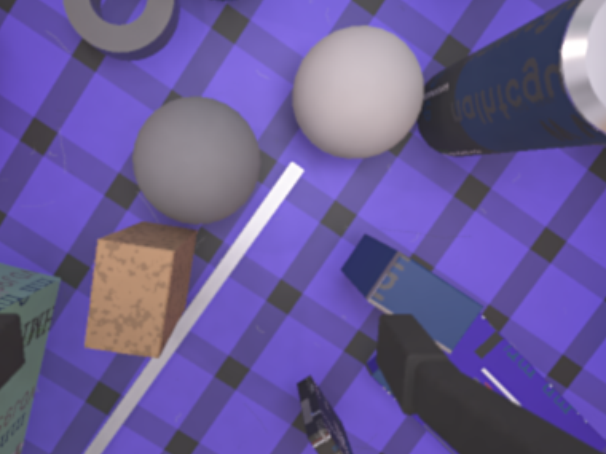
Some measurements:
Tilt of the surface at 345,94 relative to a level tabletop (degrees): 23
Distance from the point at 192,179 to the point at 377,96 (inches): 3.6
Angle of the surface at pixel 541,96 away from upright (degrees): 0
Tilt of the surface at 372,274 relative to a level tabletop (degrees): 90
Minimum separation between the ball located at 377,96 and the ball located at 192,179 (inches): 0.9
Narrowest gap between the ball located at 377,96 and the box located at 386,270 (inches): 1.8
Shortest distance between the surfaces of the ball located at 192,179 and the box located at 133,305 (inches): 0.3
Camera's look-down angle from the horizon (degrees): 81
